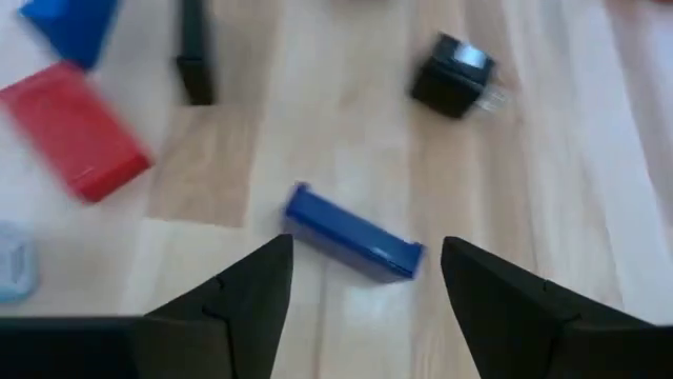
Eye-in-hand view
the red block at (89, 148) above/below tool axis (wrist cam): 20 mm up
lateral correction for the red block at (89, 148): left
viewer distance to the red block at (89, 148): 151 mm
